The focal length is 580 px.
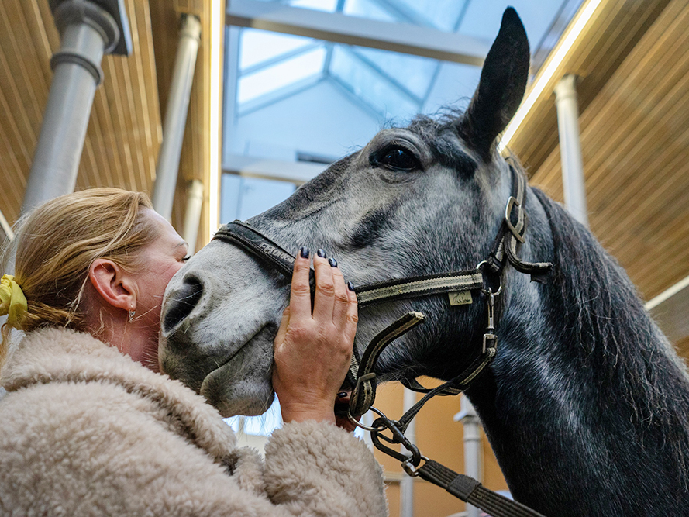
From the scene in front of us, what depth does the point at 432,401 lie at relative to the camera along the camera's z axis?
516 centimetres

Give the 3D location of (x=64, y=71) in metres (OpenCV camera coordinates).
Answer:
(-1.39, -0.93, 2.86)

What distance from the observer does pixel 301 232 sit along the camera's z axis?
1.21 m

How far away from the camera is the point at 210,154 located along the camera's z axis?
5921 millimetres

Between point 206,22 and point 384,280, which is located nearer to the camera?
point 384,280

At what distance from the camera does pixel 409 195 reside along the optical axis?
4.23 feet

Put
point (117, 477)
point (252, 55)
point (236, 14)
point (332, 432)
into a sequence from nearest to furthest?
point (117, 477), point (332, 432), point (236, 14), point (252, 55)

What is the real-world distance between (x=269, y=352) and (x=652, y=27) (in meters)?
4.33

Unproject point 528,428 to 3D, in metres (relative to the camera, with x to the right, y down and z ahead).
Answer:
(0.37, 0.34, 1.16)

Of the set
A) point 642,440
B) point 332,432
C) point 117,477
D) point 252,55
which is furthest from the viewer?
point 252,55

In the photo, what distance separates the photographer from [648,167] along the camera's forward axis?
206 inches

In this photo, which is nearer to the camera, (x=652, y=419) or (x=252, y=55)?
(x=652, y=419)

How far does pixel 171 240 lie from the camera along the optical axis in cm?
135

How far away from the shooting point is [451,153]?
1.34 m

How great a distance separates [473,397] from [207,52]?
464 centimetres

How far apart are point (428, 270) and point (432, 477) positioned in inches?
15.9

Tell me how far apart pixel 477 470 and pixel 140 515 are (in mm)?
4430

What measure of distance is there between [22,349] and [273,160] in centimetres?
572

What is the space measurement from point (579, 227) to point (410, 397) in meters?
2.98

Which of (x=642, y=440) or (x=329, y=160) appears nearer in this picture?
(x=642, y=440)

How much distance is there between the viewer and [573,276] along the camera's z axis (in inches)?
50.0

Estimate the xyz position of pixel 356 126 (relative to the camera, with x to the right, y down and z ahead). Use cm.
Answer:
(14, -155, 684)

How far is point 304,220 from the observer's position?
1240 mm
